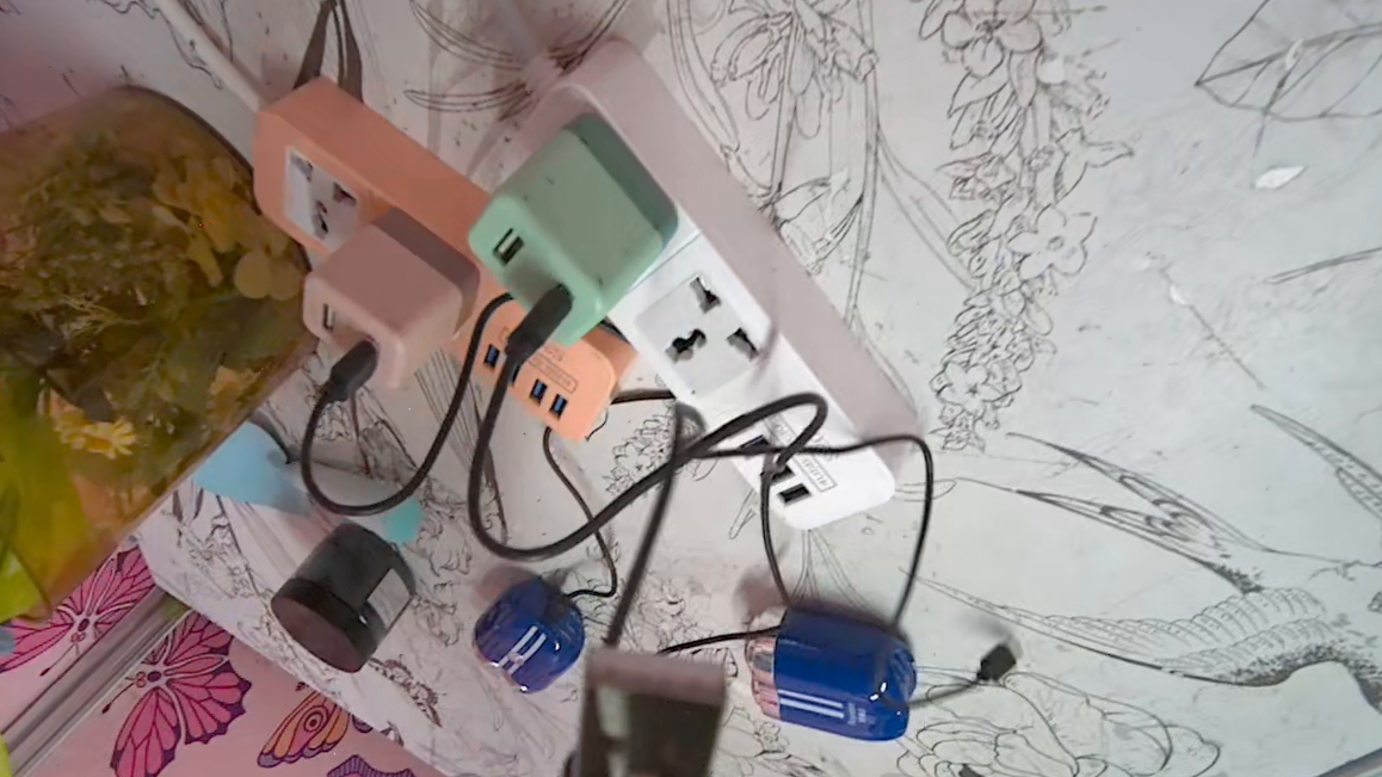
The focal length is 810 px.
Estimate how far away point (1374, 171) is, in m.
0.181
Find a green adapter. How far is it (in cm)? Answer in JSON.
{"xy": [578, 221], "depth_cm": 20.7}
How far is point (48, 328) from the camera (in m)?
0.295
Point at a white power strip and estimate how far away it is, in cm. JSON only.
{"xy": [728, 320], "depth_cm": 24.9}
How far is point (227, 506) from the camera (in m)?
0.609
